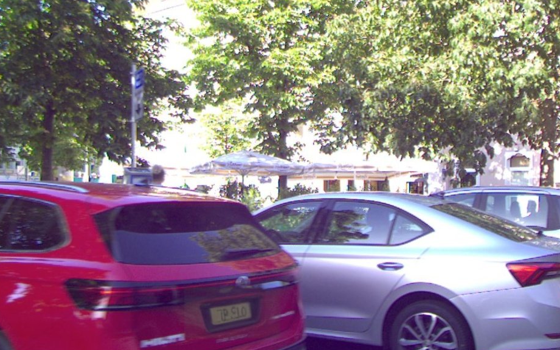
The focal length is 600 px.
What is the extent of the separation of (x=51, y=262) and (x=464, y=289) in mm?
2933

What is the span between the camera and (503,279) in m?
4.38

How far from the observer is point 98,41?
41.9 feet

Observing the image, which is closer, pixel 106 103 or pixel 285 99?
pixel 106 103

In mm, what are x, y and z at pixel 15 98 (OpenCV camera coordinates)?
(-5356, -1475, 12123)

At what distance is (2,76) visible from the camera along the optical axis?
11.9m

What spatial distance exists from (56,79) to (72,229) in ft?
35.2

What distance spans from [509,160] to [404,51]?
26103 mm

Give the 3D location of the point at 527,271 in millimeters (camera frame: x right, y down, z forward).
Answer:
(1799, 675, 4344)

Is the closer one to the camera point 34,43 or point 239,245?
point 239,245

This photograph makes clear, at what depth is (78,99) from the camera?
1445 centimetres

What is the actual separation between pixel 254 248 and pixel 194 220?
389mm

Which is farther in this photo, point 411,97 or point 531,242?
point 411,97

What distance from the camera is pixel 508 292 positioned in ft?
14.2

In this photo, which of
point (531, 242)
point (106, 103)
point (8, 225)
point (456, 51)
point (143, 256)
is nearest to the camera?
point (143, 256)

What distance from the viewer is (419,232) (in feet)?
15.7

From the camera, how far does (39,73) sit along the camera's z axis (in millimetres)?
11991

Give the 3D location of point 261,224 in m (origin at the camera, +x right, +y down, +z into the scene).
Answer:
(-0.13, 0.31, 3.92)

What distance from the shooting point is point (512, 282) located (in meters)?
4.35

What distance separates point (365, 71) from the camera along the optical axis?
10.6m

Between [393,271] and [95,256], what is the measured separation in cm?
258

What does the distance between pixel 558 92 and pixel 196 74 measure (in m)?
10.3

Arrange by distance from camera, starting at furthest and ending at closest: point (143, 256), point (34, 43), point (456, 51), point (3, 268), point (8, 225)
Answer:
point (34, 43) → point (456, 51) → point (8, 225) → point (3, 268) → point (143, 256)
